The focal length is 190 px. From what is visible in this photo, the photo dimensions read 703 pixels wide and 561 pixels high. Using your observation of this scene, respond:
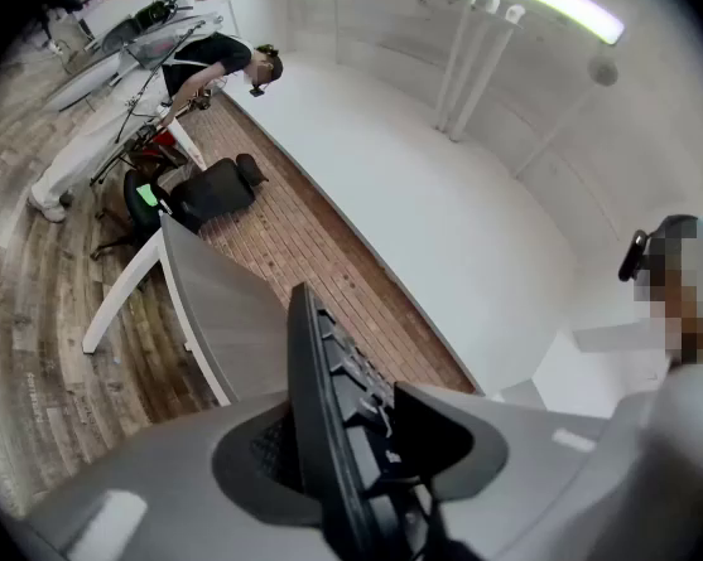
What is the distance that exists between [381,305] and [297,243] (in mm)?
330

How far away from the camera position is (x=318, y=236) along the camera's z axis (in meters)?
0.572

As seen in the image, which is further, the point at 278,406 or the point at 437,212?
the point at 437,212

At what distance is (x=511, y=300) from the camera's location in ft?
1.870

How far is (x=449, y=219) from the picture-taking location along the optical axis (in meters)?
0.551

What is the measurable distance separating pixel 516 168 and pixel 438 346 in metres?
0.715

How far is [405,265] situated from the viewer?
57.7 cm

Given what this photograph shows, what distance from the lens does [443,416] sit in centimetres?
6.0

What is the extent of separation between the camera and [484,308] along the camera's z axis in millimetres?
580

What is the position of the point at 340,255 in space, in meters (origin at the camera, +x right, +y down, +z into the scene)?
(-0.035, -0.078, 0.581)

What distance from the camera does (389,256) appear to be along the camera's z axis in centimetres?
57.5

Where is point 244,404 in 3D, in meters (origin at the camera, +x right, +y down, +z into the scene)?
(-0.050, 0.057, 0.071)

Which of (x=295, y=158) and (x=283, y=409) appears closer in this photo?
(x=283, y=409)

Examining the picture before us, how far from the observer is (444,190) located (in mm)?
539

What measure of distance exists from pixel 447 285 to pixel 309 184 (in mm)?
534

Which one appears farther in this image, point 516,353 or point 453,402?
point 516,353

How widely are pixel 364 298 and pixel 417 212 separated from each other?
12.49 inches

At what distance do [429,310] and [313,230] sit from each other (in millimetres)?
448

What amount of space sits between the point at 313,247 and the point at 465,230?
1.600 feet

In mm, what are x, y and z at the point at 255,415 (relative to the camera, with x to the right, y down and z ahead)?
(-40, 55, 63)

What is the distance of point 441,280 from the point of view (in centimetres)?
57.7
